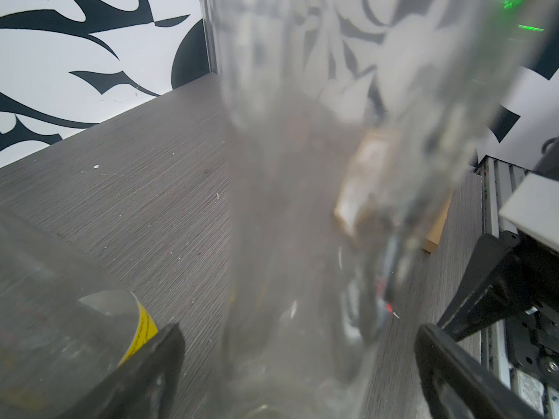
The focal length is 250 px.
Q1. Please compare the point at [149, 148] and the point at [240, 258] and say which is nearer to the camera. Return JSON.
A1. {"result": "point at [240, 258]"}

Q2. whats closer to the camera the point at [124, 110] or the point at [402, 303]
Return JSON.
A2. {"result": "point at [402, 303]"}

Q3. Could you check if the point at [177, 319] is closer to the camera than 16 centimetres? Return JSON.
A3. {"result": false}

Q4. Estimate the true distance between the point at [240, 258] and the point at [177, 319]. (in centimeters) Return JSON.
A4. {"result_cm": 9.5}

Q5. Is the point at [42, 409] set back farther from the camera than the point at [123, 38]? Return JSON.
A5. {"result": false}

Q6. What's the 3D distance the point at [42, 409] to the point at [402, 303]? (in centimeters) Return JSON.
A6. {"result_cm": 32.1}

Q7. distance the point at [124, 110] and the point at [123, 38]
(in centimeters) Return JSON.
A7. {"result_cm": 13.1}

